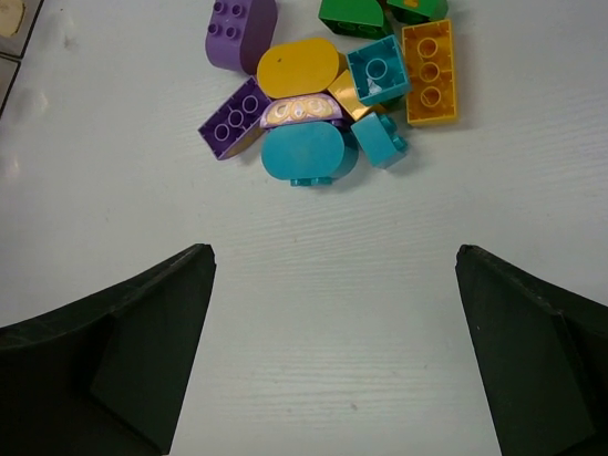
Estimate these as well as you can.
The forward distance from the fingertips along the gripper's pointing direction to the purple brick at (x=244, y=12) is 0.216 m.
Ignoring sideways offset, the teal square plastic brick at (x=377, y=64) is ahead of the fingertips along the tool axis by 0.147 m.
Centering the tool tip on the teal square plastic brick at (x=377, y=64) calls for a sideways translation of 0.025 m right.
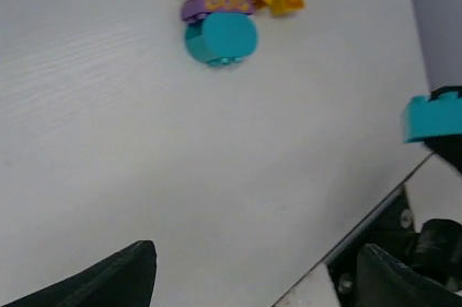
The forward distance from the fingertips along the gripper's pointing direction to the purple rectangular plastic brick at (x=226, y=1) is 0.296 m.
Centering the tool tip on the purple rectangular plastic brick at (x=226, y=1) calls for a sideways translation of 0.034 m left.
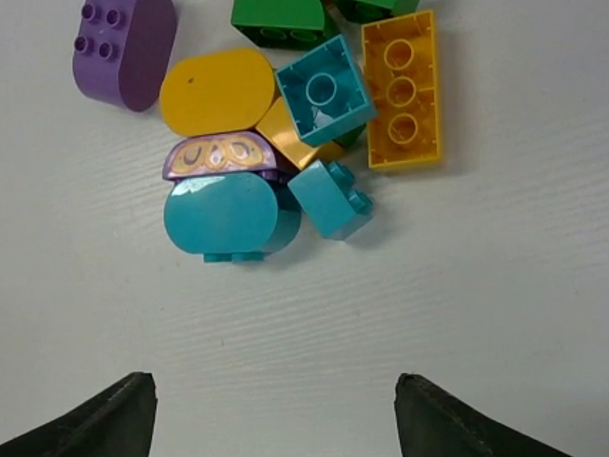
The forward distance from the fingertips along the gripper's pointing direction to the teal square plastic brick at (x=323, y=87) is 0.134 m.
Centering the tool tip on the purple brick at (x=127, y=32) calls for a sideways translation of 0.073 m left.
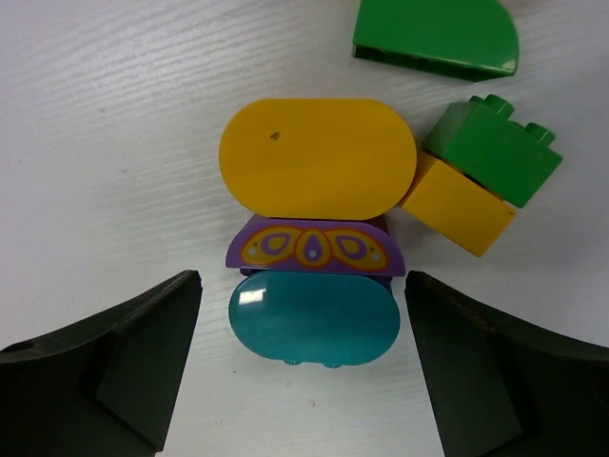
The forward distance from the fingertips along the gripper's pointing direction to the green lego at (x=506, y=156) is 0.008 m.
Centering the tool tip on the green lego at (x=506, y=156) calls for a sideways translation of 0.062 m right.
